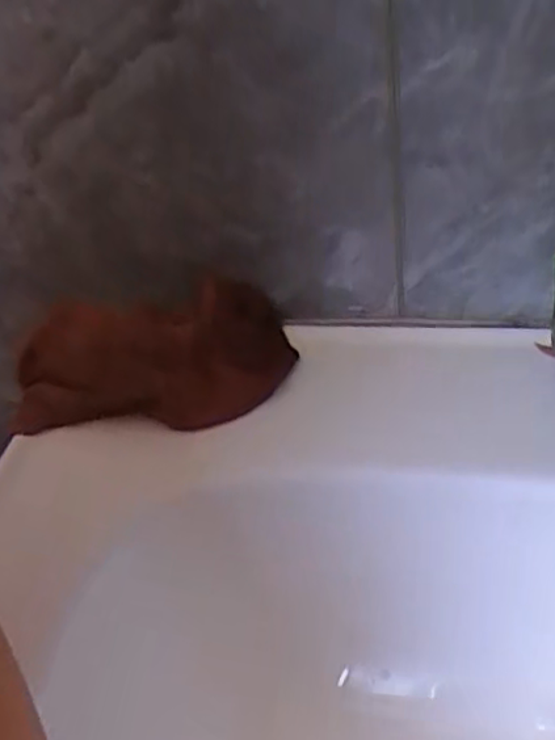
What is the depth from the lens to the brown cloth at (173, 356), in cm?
44.6
